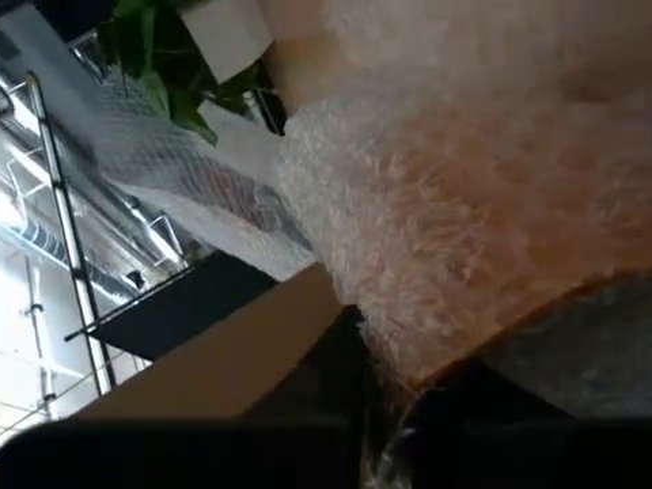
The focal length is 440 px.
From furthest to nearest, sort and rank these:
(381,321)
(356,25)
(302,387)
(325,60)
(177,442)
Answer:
(325,60), (356,25), (381,321), (302,387), (177,442)

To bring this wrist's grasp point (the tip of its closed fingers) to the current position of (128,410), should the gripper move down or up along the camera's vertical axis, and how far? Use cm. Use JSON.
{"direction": "down", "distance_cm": 6.6}

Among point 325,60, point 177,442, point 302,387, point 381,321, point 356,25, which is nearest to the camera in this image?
point 177,442

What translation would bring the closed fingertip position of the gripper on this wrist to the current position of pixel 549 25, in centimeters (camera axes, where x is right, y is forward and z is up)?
(4.7, 0.9, 8.0)

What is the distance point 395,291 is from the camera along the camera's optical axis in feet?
0.30

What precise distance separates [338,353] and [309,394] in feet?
0.05

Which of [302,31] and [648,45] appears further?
[302,31]

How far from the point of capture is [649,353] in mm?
87

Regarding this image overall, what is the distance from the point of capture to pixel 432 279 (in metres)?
0.09

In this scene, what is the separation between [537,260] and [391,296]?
2.9cm

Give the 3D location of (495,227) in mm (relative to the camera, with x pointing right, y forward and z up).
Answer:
(34, 86, 3)

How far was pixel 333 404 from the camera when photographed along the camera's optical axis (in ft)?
0.20

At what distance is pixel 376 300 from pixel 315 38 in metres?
0.29

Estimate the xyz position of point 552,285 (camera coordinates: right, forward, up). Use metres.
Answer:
(0.038, 0.072, -0.007)

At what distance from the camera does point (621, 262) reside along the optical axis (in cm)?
6.9

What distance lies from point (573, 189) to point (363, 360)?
54 millimetres

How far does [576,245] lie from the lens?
75mm

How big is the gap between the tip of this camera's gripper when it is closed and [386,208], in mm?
29

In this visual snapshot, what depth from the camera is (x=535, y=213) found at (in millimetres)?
84

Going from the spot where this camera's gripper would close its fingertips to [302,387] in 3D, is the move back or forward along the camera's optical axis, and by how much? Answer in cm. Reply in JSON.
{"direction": "back", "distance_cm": 4.4}

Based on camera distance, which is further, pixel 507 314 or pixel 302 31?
pixel 302 31

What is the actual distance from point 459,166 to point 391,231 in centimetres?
2.2

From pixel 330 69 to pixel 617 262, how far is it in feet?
1.02

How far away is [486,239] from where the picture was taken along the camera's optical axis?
8.5cm

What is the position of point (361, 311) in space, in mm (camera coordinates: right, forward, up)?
(8, 97, -15)

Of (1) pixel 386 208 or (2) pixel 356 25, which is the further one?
(2) pixel 356 25

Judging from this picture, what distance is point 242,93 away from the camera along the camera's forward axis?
46.7 cm
